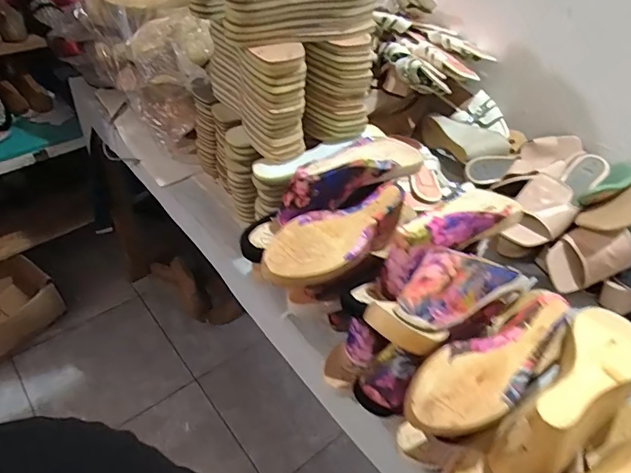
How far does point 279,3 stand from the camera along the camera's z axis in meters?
0.626

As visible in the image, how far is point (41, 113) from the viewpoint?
143.5 cm

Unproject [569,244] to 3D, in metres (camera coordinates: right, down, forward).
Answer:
(0.420, 0.013, 0.766)

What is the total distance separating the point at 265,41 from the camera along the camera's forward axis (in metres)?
0.681

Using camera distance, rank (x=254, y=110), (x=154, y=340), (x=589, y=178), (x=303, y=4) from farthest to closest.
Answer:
(x=154, y=340) > (x=589, y=178) > (x=254, y=110) > (x=303, y=4)

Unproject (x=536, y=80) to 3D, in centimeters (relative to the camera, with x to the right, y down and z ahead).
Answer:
(47.0, -33.2, 99.1)

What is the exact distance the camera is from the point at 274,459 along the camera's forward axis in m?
1.342

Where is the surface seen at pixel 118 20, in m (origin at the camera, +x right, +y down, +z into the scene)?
(-0.431, -0.476, 1.070)

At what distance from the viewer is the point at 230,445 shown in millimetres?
1398

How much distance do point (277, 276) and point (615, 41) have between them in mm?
814

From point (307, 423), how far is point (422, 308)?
100.0cm

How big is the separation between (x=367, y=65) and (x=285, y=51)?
143 millimetres

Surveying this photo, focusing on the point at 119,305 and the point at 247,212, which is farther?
the point at 119,305

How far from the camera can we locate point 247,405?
147.0 centimetres

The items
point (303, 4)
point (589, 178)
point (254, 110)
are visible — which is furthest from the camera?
point (589, 178)

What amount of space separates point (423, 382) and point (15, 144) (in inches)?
51.59

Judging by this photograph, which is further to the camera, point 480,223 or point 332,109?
point 332,109

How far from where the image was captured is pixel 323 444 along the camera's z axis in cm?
134.2

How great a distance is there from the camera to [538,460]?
42.4 centimetres

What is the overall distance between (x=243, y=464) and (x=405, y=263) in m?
1.051

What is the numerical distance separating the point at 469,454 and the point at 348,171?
14.87 inches

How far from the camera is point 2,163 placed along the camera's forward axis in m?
1.265

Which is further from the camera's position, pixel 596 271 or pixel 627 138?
pixel 627 138
